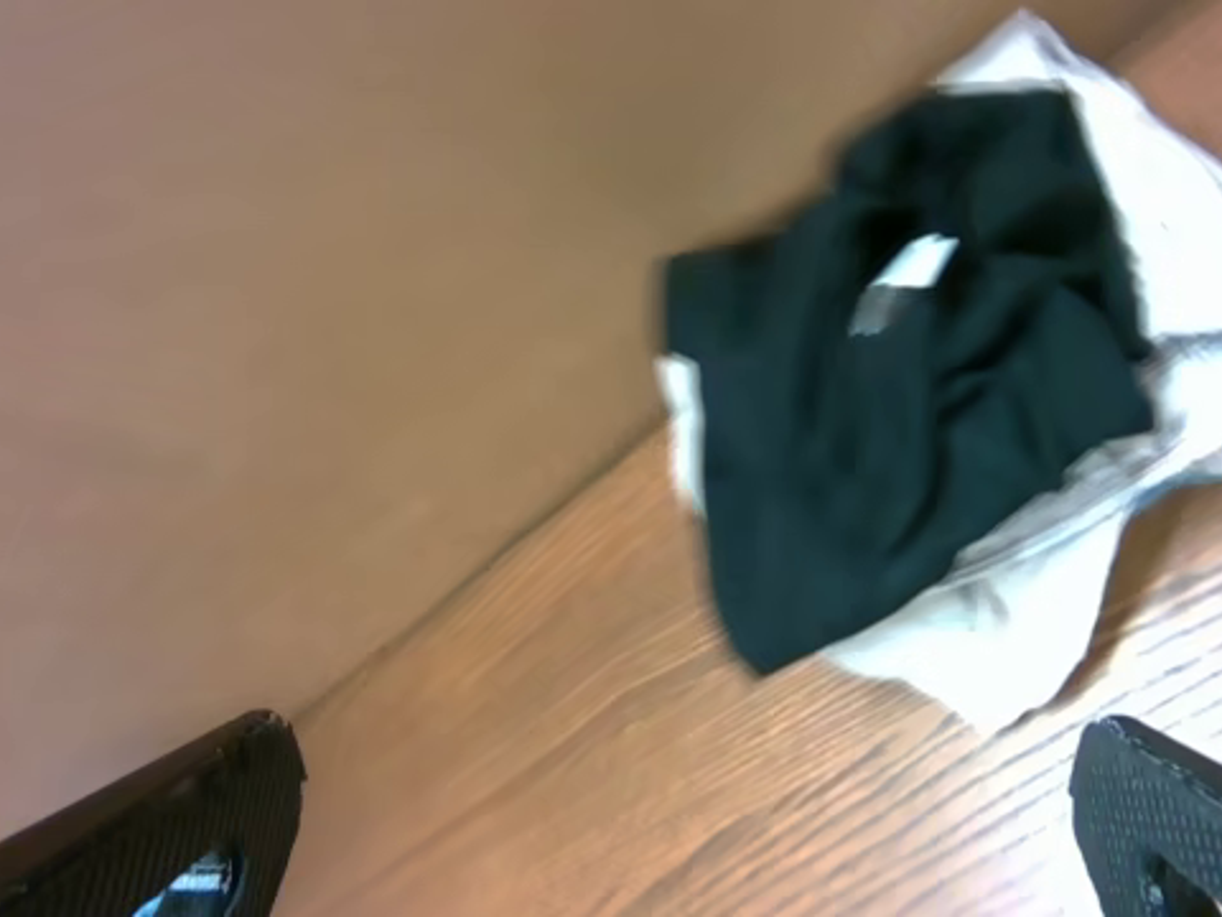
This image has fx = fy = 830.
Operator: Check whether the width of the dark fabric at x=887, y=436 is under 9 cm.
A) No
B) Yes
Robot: A
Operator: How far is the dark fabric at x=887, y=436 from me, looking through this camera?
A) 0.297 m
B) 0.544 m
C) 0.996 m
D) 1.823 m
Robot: A
